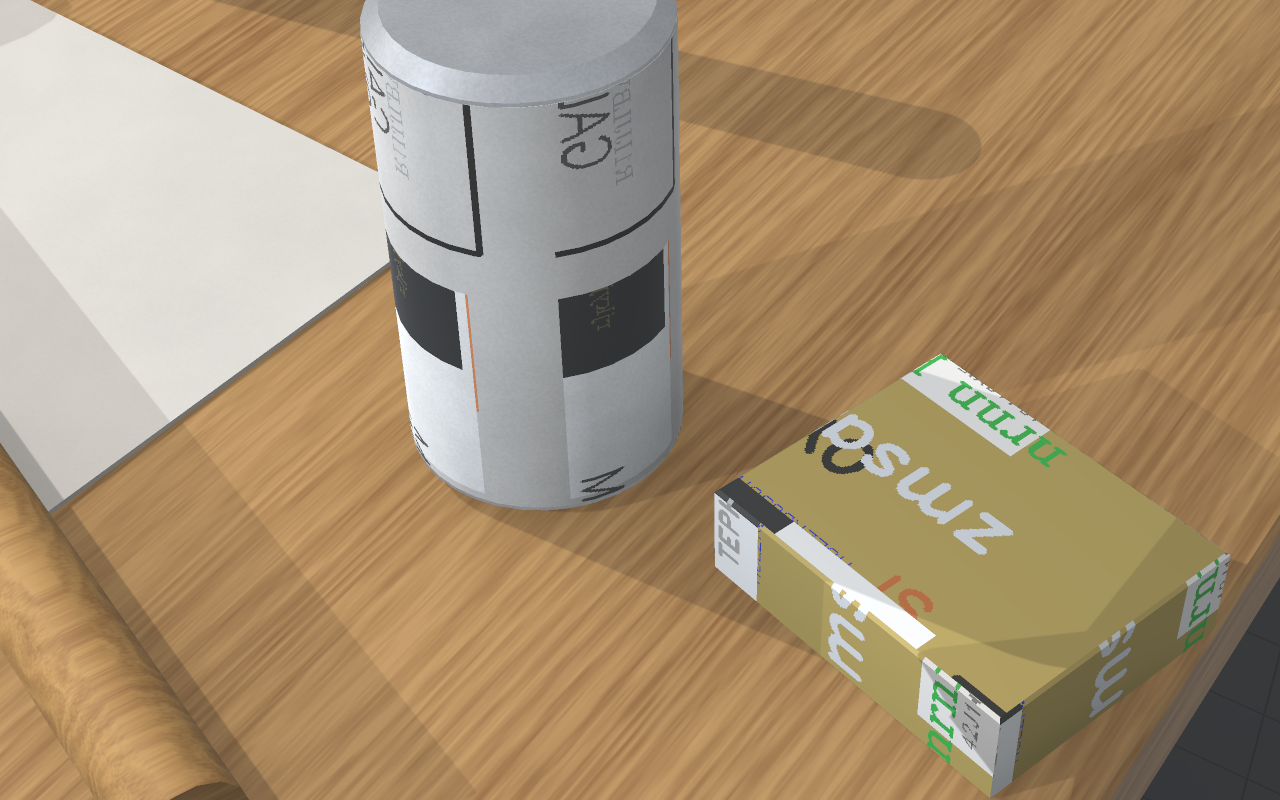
Find the depth of pixel [583, 168]. Use cm. A rough figure will do. Leave out the unit. 45
In the actual world, pixel [348, 510] is how far from the can seen at [533, 238], in cm? A rough figure will do. Leave out the unit. 10
How far is pixel [1082, 336] located from the box seen at [968, 569], in cm? A rough figure will do. Leave out the unit. 11
From this vantage point, how far off is the can seen at [533, 238], in cm? A rough figure will do. Leave out the unit. 46
How far is pixel [535, 126] from pixel [641, 394], in cm? A rough figure will do. Leave out the unit. 8
Tell me if pixel [348, 510] is nearer to the camera than 40 cm. No
What distance separates the box seen at [968, 569] from the camera, in cm? A rough figure will do. Leave out the unit. 46
At what distance from the camera does pixel [589, 205] appear, in cm? A rough figure will do. Leave out the unit. 45
